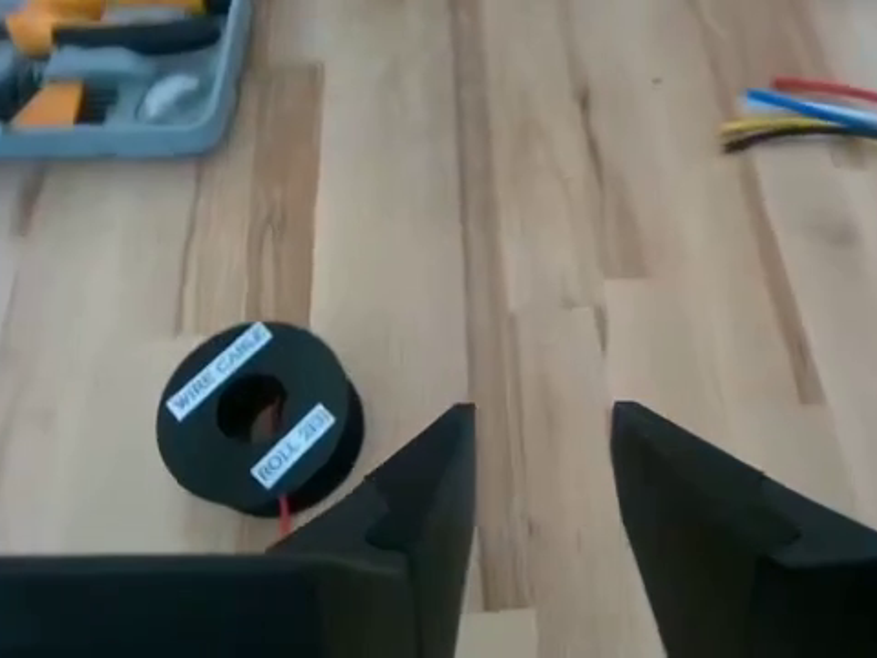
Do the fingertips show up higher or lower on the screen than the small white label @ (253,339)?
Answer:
The fingertips are lower in the shot.
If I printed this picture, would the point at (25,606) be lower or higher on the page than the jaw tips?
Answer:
In the picture, the point at (25,606) appears lower than the jaw tips.
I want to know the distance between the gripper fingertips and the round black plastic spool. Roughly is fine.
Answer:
Estimated at 15 centimetres.
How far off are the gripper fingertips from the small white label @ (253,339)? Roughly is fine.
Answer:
15 centimetres in a straight line.
